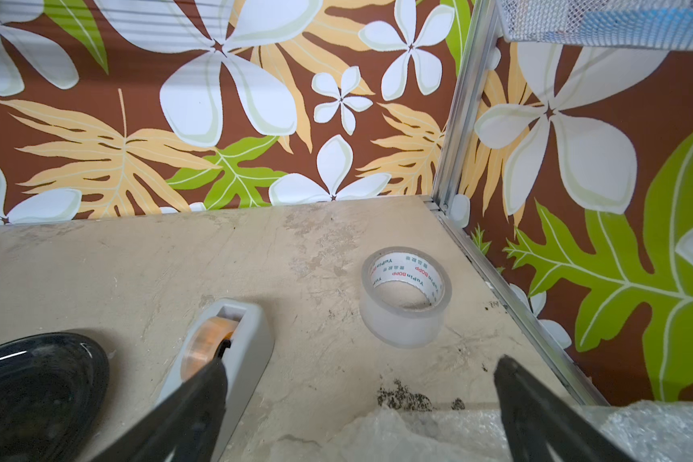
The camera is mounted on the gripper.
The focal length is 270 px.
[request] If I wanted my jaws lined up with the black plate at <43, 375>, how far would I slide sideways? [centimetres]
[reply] left by 26.3 centimetres
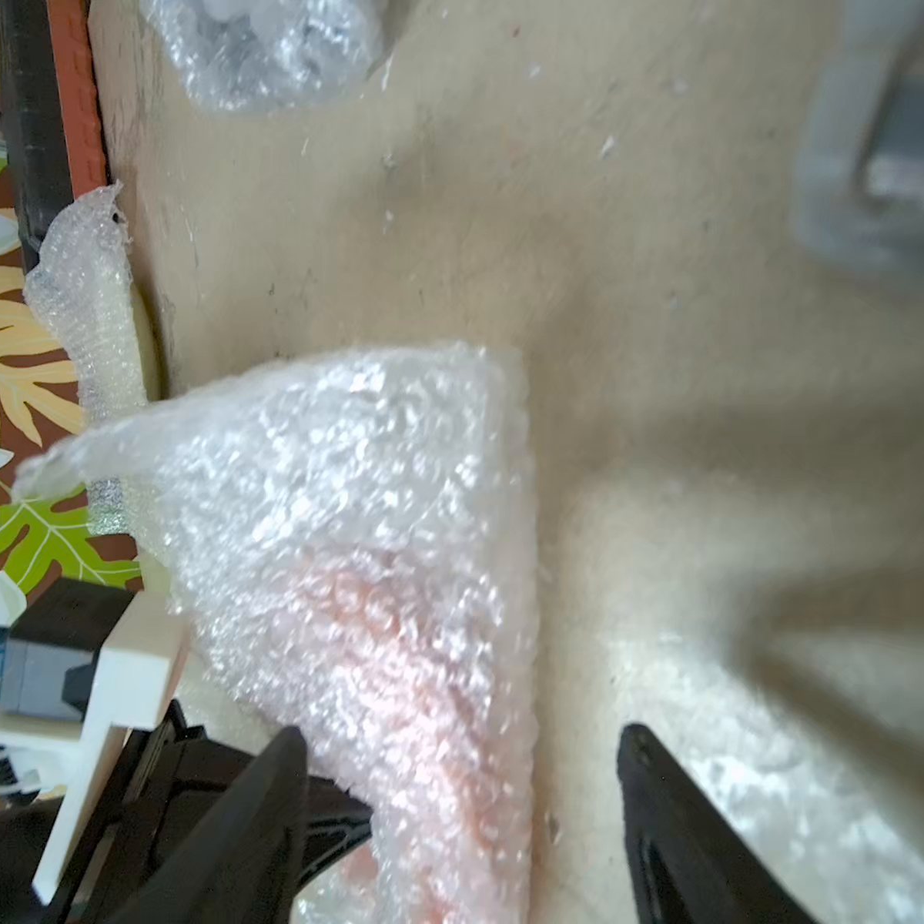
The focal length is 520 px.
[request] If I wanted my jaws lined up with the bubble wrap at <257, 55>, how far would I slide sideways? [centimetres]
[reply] left by 6.2 centimetres
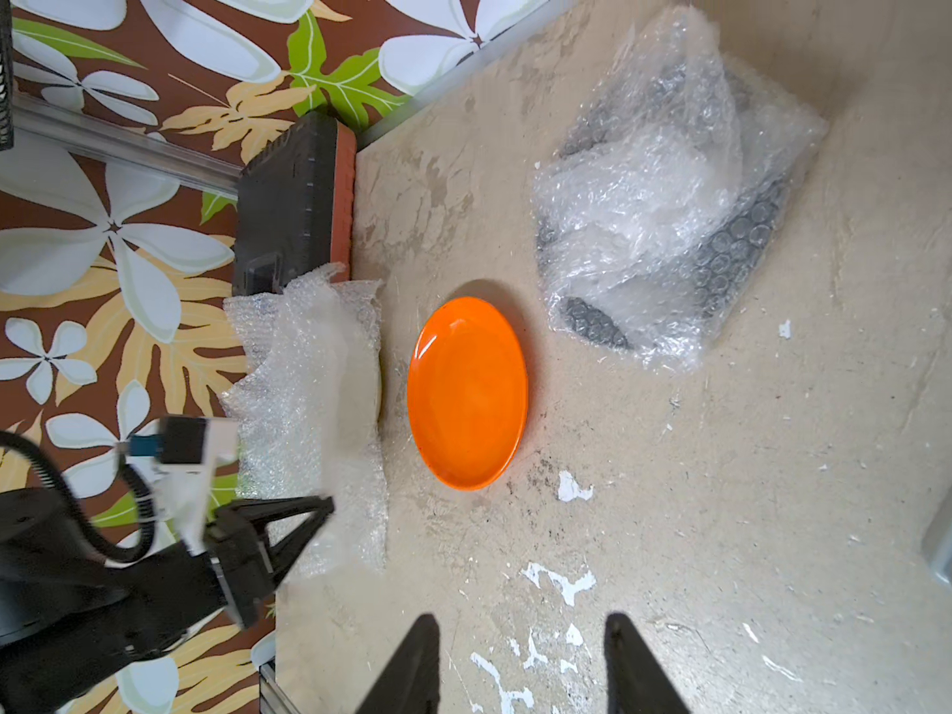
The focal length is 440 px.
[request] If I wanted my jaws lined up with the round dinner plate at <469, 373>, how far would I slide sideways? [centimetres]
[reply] left by 4.2 centimetres
